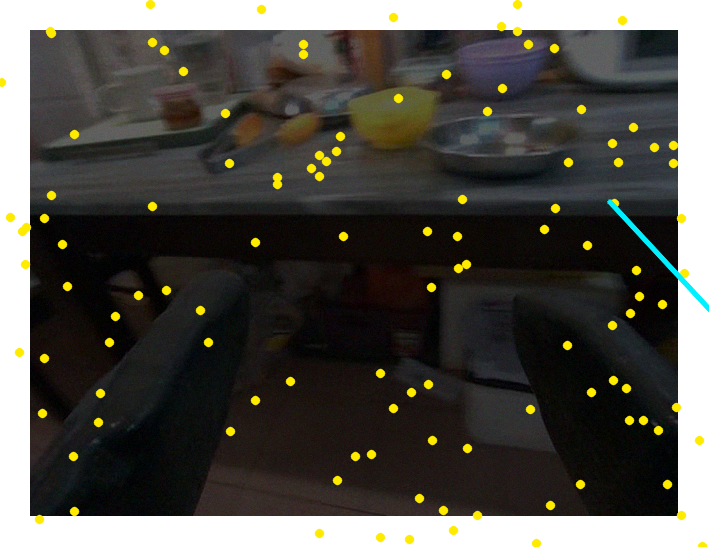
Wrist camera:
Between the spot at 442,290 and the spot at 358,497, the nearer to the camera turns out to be the spot at 358,497.
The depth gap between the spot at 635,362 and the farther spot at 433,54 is 799 millimetres.
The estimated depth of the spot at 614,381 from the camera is 65 millimetres.
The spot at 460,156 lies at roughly 384 millimetres from the camera.
